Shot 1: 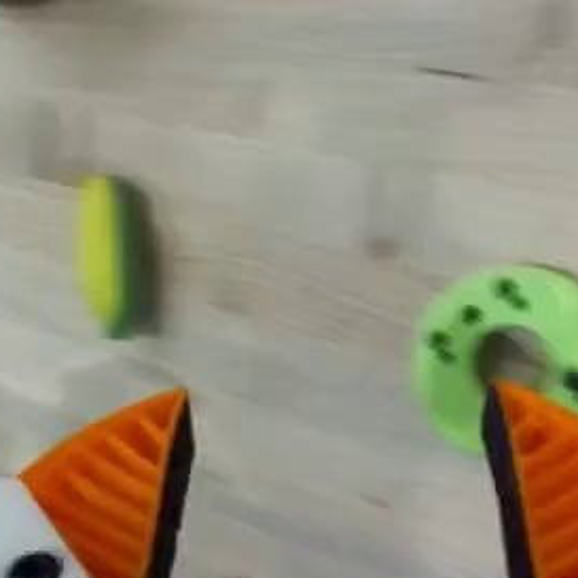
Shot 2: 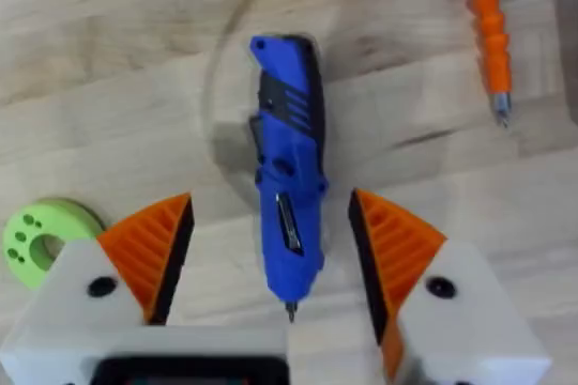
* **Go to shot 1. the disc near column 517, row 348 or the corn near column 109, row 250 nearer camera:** The disc.
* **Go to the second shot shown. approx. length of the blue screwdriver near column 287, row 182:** 9 in.
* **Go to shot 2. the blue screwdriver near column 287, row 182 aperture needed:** 2 in.
